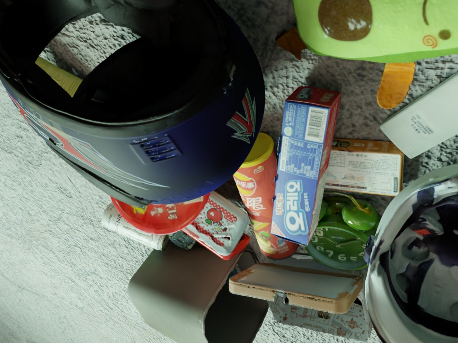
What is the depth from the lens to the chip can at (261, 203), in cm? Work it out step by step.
Opposite edges: (258, 133), (287, 257)
True span parallel to the image plane ≈ 19.7 cm
Span in the image = √((287 − 258)² + (257 − 133)²) = 127 px
Focal length ≈ 440 px
Distance from the camera = focal length × true span / span in the image = 440 × 19.7 / 127 = 68.3 cm
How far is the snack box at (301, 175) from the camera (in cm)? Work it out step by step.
Opposite edges: (315, 87), (287, 240)
True span parallel to the image plane ≈ 20.2 cm
Span in the image = √((315 − 287)² + (240 − 87)²) = 156 px
Distance from the camera = focal length × true span / span in the image = 440 × 20.2 / 156 = 57.0 cm
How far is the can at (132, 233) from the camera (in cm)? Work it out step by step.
Opposite edges: (103, 212), (163, 248)
True span parallel to the image plane ≈ 14.8 cm
Span in the image = √((163 − 103)² + (248 − 212)²) = 70 px
Distance from the camera = focal length × true span / span in the image = 440 × 14.8 / 70 = 93.0 cm
